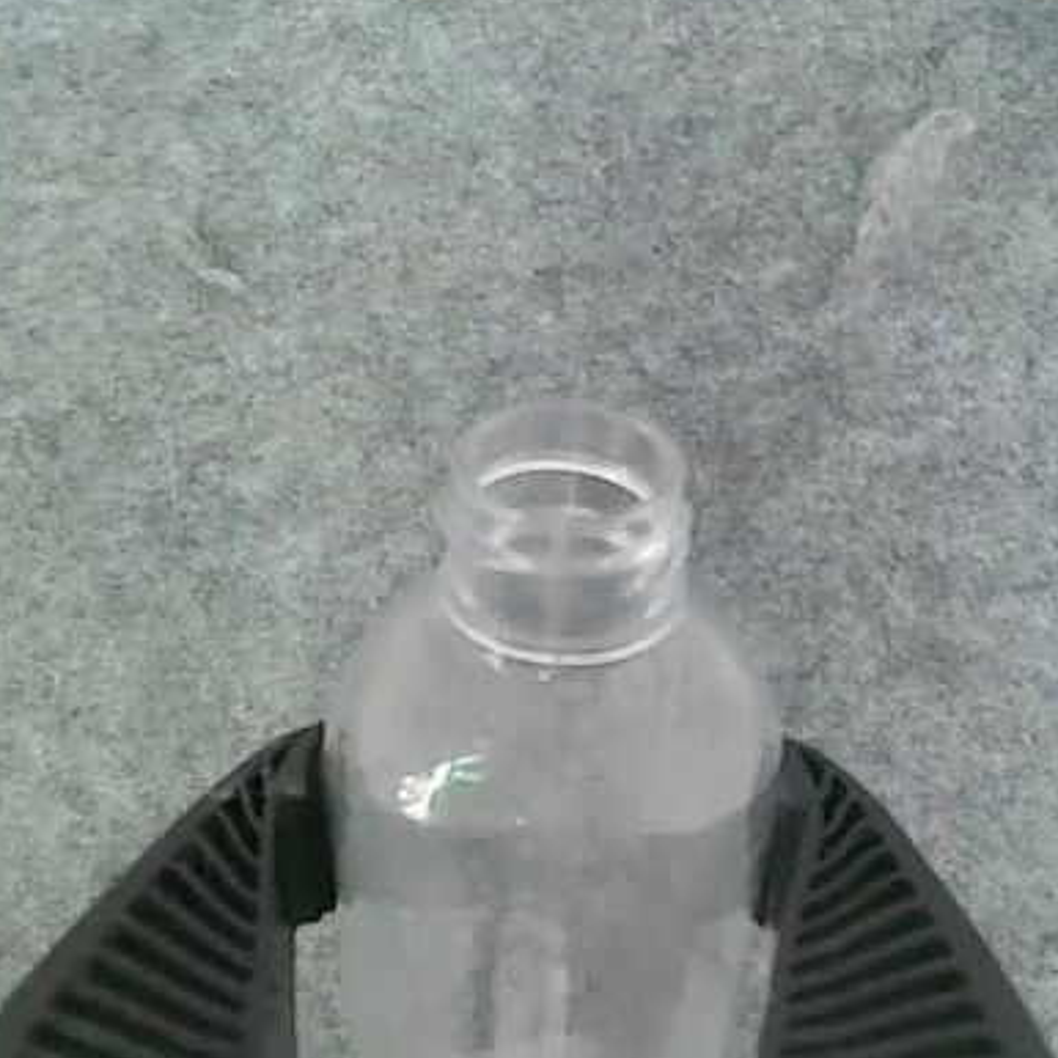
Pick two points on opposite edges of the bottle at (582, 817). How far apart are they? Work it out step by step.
True size ≈ 4.2 cm
Opposite edges: (333, 817), (762, 817)
Size in pixels = 762 − 333 = 429 px
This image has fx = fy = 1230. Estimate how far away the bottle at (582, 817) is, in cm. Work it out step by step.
Distance from the camera = focal length × true size ÷ size in pixels = 1230 × 4.2 ÷ 429 = 12.0 cm
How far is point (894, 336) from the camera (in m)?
0.301
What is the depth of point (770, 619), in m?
0.279
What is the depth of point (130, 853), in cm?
25.6
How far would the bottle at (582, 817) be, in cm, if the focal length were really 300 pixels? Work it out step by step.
Distance from the camera = focal length × true size ÷ size in pixels = 300 × 4.2 ÷ 429 = 2.9 cm
